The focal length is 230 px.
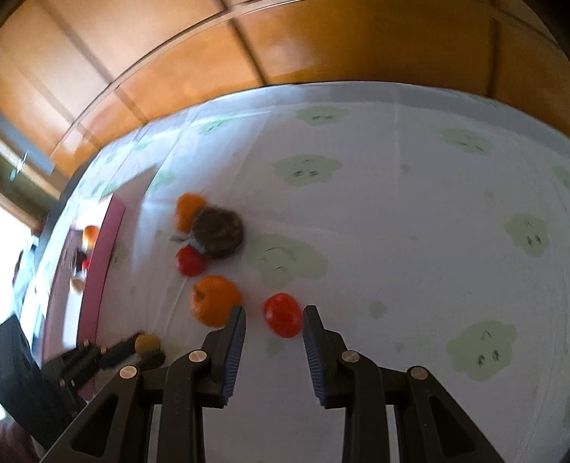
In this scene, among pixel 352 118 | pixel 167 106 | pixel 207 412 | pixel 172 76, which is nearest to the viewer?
pixel 207 412

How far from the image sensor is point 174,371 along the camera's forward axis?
6.1cm

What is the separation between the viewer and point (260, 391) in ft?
0.448

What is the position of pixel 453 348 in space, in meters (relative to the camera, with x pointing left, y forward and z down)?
(-0.117, 0.113, 0.076)

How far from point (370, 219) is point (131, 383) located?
184mm

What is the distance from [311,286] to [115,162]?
0.544 m

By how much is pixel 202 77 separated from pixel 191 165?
0.228 meters

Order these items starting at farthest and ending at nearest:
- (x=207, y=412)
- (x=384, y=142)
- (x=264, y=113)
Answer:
1. (x=264, y=113)
2. (x=384, y=142)
3. (x=207, y=412)

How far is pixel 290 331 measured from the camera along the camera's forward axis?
0.143 m

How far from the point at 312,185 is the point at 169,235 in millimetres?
161

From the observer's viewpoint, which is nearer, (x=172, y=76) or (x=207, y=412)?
(x=207, y=412)

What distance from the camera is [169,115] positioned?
44.2 cm

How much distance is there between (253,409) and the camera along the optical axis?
0.130 m

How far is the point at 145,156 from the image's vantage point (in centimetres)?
37.0

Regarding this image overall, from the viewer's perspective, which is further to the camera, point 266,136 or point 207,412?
point 266,136

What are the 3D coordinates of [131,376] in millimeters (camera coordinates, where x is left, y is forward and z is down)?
(51, 54, 47)

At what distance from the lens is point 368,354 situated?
13.2 centimetres

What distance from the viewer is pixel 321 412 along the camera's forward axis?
0.119m

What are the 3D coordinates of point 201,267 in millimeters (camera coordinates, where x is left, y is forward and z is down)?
(74, 196, 31)

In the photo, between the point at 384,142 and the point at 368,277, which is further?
the point at 384,142

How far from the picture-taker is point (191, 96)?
41.3 cm

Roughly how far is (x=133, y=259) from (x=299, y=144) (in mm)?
238

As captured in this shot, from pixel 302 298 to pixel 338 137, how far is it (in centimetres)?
17.2
